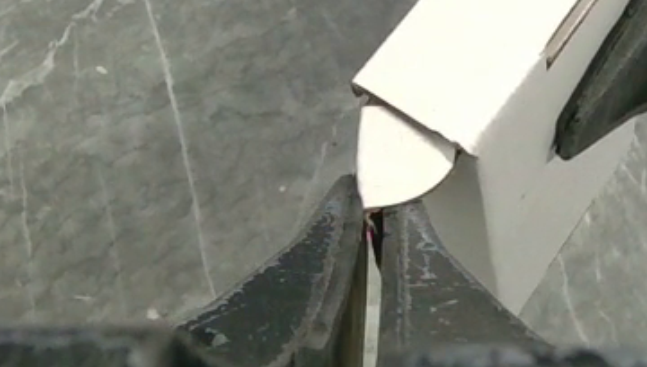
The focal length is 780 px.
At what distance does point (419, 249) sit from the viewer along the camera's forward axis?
0.105 metres

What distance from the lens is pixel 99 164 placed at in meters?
0.371

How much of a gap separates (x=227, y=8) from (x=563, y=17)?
353mm

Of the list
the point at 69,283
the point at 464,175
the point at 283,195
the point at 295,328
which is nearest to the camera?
the point at 295,328

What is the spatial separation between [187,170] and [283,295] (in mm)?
306

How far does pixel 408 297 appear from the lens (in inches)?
3.52

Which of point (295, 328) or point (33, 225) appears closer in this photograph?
point (295, 328)

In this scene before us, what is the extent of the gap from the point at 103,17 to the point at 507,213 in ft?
1.026

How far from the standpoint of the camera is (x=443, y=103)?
0.135m

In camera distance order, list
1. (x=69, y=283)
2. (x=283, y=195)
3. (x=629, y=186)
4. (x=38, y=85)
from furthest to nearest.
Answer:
1. (x=629, y=186)
2. (x=283, y=195)
3. (x=38, y=85)
4. (x=69, y=283)

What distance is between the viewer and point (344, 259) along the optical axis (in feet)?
0.333

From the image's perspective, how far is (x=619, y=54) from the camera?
16.1 cm

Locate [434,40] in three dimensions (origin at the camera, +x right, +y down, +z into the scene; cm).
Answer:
(2.0, -2.6, 14.0)

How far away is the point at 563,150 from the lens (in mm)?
169

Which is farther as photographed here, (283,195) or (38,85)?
(283,195)

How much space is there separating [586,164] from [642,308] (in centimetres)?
33.2

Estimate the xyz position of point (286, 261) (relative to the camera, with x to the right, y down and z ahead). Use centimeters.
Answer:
(-0.4, 1.0, 10.3)

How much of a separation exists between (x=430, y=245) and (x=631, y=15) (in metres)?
0.087

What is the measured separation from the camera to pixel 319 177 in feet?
1.399

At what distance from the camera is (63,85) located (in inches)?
15.15

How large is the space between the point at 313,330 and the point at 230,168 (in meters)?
0.327

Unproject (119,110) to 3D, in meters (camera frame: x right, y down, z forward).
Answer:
(-0.098, -0.036, 0.391)
